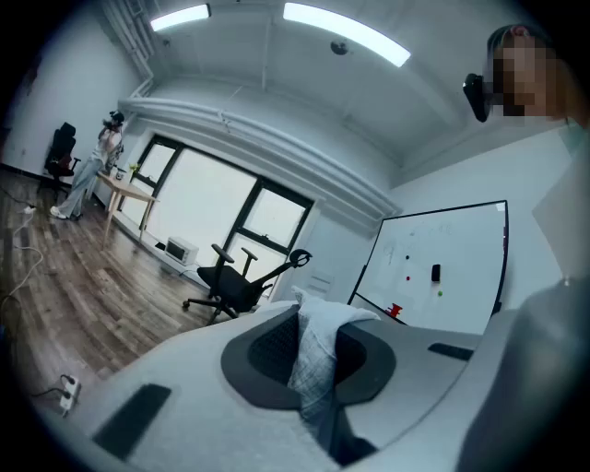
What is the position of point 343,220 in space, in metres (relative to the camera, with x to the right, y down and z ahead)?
(0.651, -0.227, 2.020)

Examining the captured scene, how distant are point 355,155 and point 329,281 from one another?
1.995m

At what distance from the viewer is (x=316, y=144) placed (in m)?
1.821

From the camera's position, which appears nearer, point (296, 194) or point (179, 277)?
point (179, 277)

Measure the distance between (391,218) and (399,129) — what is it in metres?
1.657

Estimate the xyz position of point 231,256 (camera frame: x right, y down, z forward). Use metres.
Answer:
(-1.047, 0.322, 2.003)

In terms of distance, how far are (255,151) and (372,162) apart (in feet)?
6.083

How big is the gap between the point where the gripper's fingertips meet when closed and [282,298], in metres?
1.923

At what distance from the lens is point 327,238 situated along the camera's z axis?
1968 mm

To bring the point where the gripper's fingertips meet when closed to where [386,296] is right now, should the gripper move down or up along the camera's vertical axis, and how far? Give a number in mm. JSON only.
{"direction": "down", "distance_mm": 456}

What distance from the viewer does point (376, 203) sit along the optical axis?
5.857ft

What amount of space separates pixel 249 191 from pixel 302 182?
2.797 feet

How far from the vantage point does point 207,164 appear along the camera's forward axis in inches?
76.45

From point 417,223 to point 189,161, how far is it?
3.300 meters

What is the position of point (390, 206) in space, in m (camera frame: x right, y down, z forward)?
(1.195, -0.396, 1.630)

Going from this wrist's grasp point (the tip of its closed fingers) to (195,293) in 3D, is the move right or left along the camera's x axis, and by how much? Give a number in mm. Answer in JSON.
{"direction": "left", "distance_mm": 1252}

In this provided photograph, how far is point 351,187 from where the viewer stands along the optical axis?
1.717 m

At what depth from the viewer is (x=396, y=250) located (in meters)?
1.123

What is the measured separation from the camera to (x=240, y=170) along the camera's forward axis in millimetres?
2014

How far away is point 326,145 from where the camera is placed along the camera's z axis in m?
1.851

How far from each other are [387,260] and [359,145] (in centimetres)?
191.0

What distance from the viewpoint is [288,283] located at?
6.080ft

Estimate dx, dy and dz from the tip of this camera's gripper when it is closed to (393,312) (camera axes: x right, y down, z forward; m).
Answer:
(0.705, 0.538, 0.757)

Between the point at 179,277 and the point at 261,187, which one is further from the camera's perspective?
the point at 261,187

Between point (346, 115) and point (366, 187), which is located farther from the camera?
point (346, 115)
